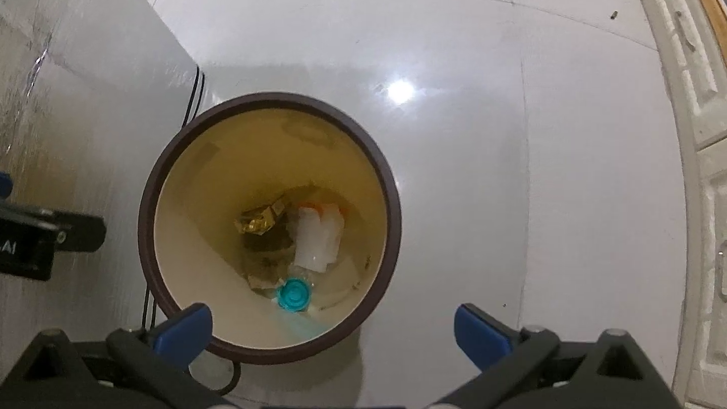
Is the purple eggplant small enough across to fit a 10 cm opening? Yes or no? no purple eggplant visible
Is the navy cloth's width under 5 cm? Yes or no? not in this picture
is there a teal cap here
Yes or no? yes
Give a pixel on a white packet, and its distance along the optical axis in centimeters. [318, 240], 53 cm
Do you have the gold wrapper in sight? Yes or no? yes
